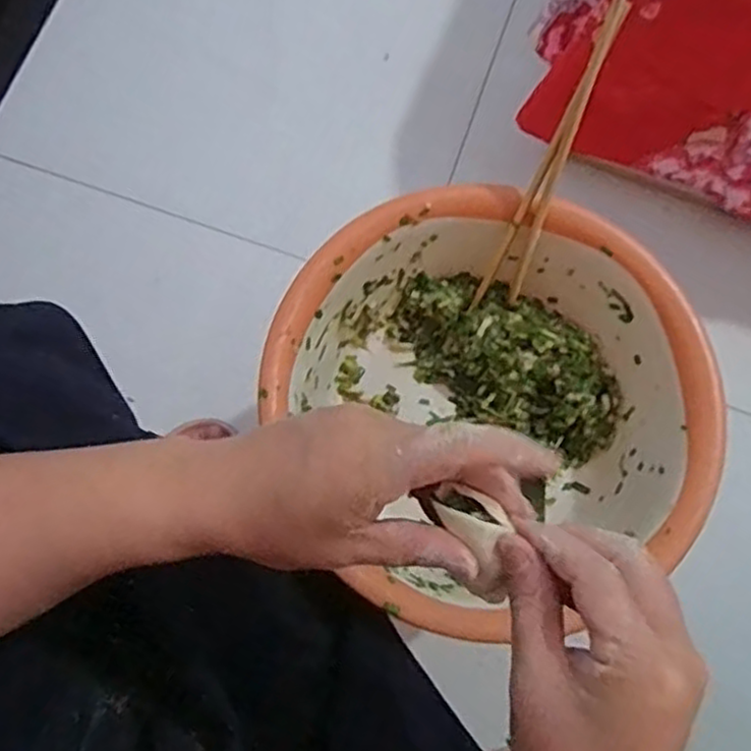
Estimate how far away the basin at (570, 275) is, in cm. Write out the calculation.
Endpoints: (257, 412), (726, 412)
Physical span: about 33.1 cm
Span in the image = 726 - 257 = 469 px
Focal length: about 730 px
Distance from the camera = focal length * physical span / span in the image = 730 * 33.1 / 469 = 51.5 cm
